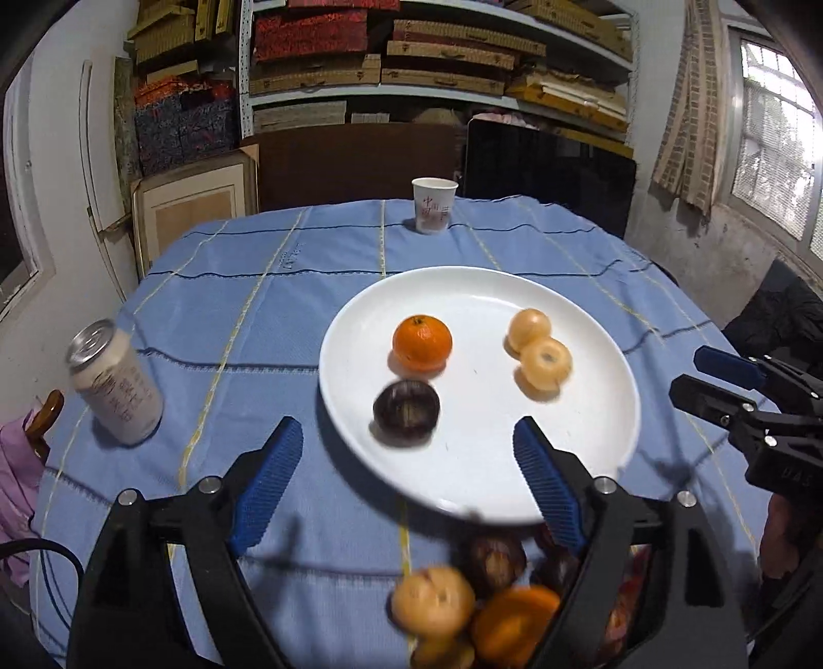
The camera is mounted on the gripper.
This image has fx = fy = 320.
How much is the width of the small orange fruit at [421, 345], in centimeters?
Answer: about 4.5 cm
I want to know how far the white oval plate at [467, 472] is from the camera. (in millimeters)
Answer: about 187 mm
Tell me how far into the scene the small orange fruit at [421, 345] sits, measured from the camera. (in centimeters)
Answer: about 23.1 cm
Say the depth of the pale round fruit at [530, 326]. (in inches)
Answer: about 10.0 in
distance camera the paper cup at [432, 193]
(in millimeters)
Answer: about 441 mm
